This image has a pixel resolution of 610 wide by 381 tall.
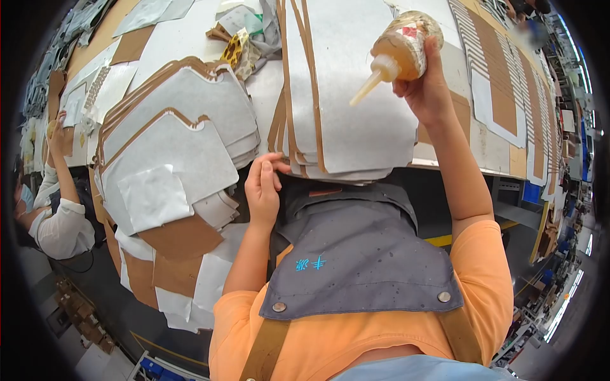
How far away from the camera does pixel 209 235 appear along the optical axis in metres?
0.354

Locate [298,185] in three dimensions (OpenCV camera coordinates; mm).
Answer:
(-26, 2, 463)

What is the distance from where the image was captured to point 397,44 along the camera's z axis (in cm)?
14.3

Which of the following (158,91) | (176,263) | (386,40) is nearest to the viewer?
(386,40)

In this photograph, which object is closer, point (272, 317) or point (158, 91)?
point (272, 317)

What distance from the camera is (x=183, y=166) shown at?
282 millimetres

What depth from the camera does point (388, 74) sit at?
16.5 cm

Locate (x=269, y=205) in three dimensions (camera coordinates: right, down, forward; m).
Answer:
(-0.061, 0.031, 0.290)

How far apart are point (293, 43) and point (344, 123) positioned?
0.167 metres

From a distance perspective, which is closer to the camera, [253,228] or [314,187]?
[253,228]

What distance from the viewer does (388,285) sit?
6.38 inches

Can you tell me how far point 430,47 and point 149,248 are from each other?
0.657 m

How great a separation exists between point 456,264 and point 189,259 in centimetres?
52.1

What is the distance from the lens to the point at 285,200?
1.465 ft

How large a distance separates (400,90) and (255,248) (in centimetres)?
31.6

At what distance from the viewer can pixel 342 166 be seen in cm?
31.2

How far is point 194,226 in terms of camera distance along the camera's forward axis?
1.087 ft

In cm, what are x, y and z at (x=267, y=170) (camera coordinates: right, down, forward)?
(-6.2, -2.0, 28.1)

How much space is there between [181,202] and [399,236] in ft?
1.142

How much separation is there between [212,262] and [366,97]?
0.459 meters

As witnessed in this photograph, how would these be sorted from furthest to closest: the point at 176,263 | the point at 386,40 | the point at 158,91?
the point at 176,263
the point at 158,91
the point at 386,40

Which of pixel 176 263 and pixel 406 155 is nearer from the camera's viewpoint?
pixel 406 155

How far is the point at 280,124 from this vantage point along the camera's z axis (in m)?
0.321
